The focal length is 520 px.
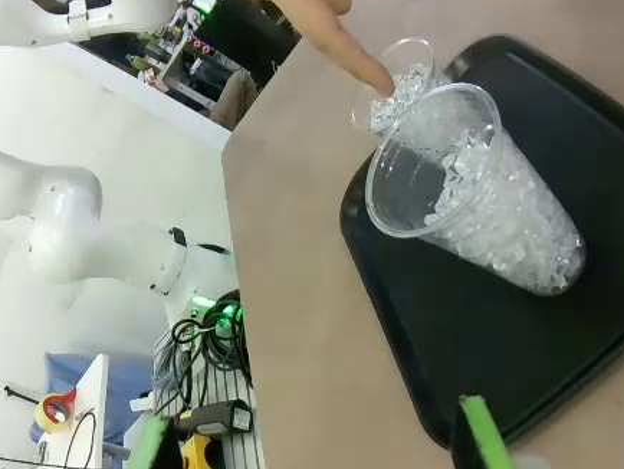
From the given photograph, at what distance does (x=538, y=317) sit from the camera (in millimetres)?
349

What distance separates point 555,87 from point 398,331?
0.852ft

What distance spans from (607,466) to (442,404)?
0.153 m

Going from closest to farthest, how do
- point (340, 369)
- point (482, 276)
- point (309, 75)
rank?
point (482, 276), point (340, 369), point (309, 75)

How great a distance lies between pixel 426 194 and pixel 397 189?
0.018 m

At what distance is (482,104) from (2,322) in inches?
70.78

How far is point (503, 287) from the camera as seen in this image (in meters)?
0.389

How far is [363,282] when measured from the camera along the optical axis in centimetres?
55.1

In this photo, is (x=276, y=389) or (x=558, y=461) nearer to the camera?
(x=558, y=461)

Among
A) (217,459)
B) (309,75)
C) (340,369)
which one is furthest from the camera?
(309,75)

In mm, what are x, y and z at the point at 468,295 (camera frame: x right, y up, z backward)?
(129, -49, -417)

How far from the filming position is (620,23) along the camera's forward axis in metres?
0.369

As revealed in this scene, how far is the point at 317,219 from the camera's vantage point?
2.294 ft

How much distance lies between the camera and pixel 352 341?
52.4 centimetres

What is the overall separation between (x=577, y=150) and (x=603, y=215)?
0.066m

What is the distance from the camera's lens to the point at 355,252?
56.8 cm

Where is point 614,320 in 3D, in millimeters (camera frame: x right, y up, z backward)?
(195, -52, -295)

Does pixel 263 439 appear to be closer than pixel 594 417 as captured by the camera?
No

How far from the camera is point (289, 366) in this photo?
607mm

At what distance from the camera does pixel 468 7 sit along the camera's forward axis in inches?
22.99

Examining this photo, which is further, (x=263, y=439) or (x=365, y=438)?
(x=263, y=439)

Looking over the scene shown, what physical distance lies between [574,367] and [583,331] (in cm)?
2.4

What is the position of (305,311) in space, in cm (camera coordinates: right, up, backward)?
(-0.7, -9.3, -62.9)
